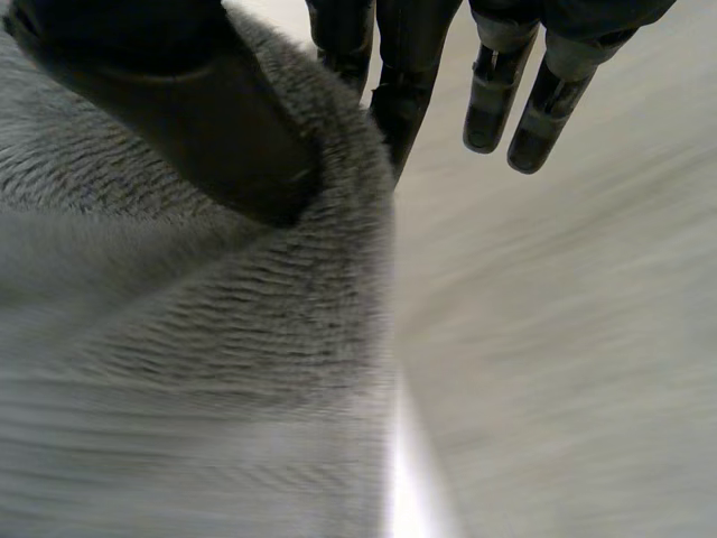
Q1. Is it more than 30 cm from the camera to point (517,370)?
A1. yep

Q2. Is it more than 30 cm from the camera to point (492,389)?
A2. yep

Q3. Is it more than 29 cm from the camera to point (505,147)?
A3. yep

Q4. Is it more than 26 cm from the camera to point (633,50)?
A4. yep

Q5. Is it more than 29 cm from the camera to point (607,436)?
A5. yep

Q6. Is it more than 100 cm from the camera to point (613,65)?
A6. nope

